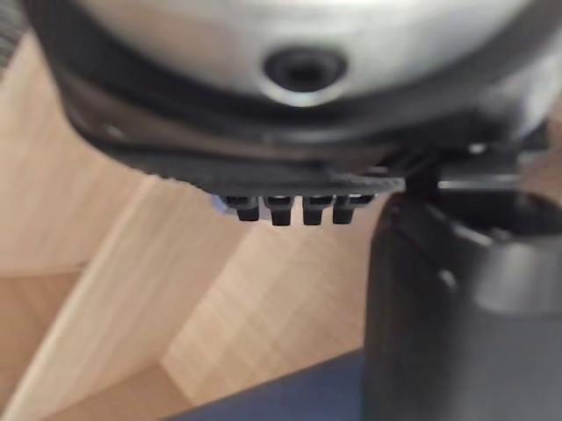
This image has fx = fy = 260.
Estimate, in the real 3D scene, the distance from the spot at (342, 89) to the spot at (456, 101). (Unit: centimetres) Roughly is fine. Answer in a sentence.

distance from the spot at (342, 89) to the spot at (456, 101) is roughly 3cm

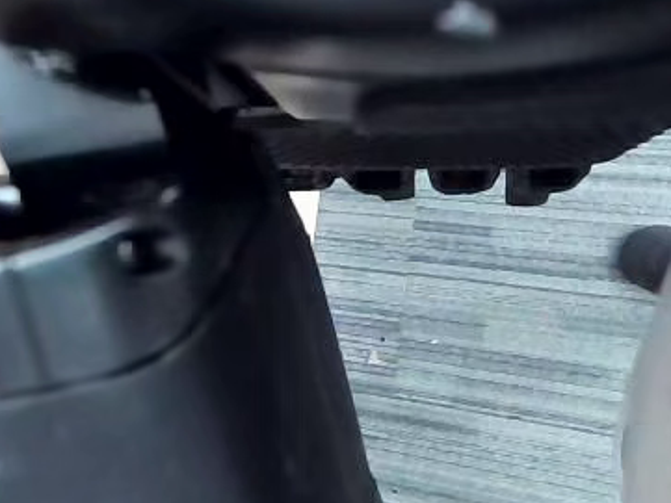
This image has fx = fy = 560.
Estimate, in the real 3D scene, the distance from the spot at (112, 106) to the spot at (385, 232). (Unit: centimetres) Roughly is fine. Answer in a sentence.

distance from the spot at (112, 106) to the spot at (385, 232) is roughly 61cm

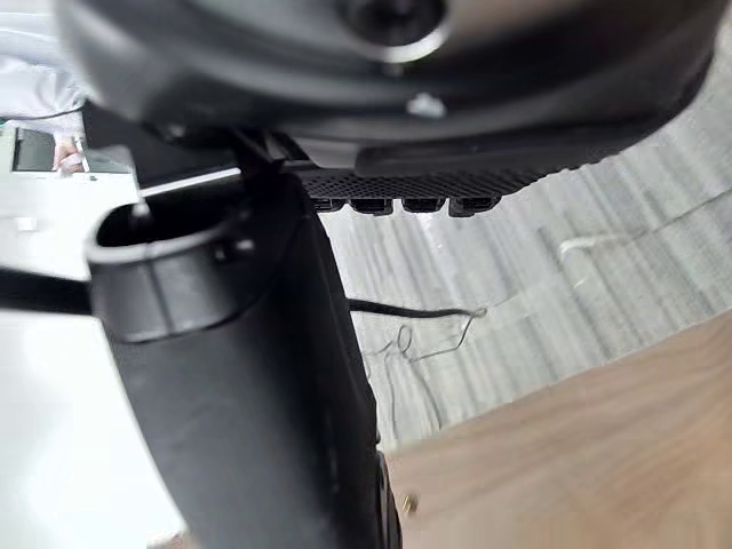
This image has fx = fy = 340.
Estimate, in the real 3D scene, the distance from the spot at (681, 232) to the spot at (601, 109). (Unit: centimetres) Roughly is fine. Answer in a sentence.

distance from the spot at (681, 232) to the spot at (601, 109) is roughly 73cm

